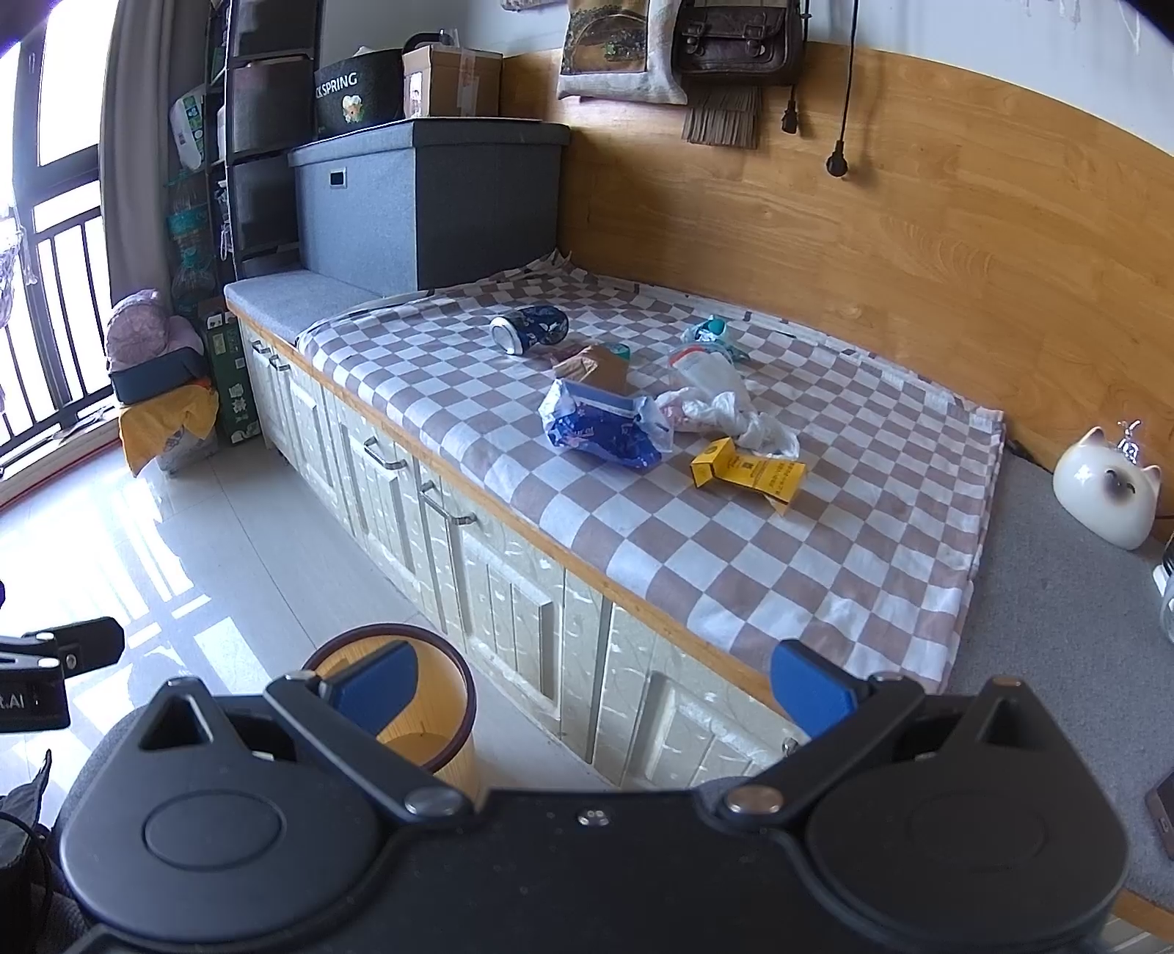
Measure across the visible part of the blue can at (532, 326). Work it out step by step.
Physical size: about 11.2 cm
Opposite edges: (492, 340), (567, 316)
Apparent size = sqrt((567 - 492)^2 + (340 - 316)^2) = 79 px
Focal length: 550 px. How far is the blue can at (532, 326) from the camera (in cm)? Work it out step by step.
Distance from the camera = focal length * physical size / apparent size = 550 * 11.2 / 79 = 78.0 cm
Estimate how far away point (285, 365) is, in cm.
100.9
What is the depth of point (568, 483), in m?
0.498
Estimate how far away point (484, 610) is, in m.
0.757
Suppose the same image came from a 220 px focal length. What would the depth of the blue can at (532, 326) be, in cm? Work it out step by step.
Distance from the camera = focal length * physical size / apparent size = 220 * 11.2 / 79 = 31.2 cm
